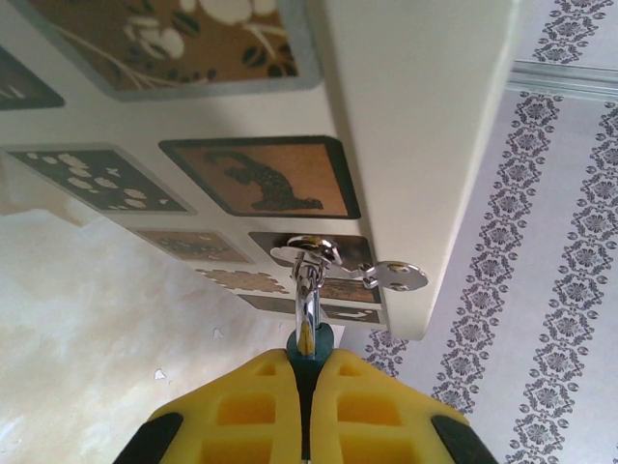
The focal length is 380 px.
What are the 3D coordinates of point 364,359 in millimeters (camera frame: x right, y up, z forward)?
(115, -230, 704)

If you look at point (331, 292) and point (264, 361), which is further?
point (331, 292)

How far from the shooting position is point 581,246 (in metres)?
0.632

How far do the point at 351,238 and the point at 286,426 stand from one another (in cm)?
3.7

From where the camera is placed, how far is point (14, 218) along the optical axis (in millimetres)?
116

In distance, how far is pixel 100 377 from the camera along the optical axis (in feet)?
0.548

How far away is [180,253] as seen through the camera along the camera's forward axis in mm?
120

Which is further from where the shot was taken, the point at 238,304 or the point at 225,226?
the point at 238,304

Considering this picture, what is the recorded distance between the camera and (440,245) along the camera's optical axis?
7.2 centimetres

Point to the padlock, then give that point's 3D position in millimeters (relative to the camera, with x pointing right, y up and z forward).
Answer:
(311,339), at (2, -23, 84)

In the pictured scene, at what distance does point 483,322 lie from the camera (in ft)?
2.157

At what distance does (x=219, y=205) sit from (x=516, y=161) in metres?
0.740

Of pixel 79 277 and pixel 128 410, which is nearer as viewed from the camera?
pixel 79 277

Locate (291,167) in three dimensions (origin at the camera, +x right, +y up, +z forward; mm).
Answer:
(-2, 11, 61)

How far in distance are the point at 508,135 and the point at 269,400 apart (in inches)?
30.16

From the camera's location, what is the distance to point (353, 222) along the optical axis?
0.073 m

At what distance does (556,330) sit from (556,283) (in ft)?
0.251

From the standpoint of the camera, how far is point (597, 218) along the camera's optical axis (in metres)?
0.631
